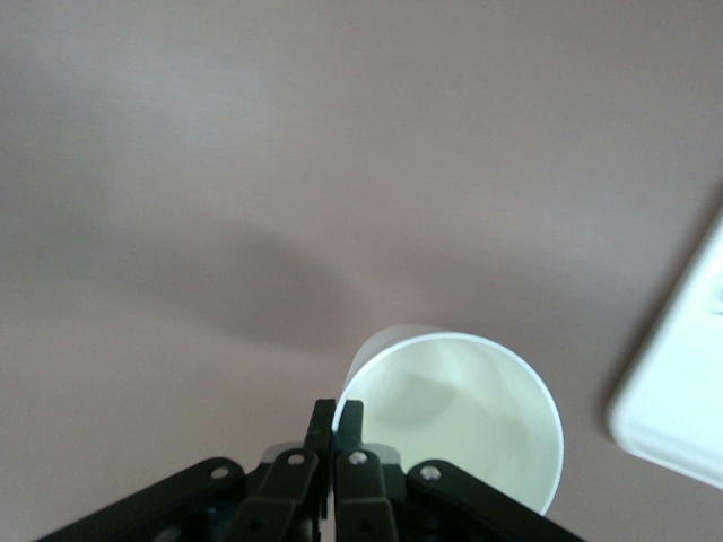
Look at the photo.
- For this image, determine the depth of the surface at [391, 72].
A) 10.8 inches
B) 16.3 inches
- A
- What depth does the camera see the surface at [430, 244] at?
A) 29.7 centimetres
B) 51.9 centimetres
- A
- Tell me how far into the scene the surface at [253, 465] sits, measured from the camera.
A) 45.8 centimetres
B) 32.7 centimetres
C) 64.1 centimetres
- B
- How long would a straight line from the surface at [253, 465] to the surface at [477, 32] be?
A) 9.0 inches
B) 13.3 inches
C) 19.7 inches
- B
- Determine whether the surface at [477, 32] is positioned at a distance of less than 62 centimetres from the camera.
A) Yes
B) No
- A
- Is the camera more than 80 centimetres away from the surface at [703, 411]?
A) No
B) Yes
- A
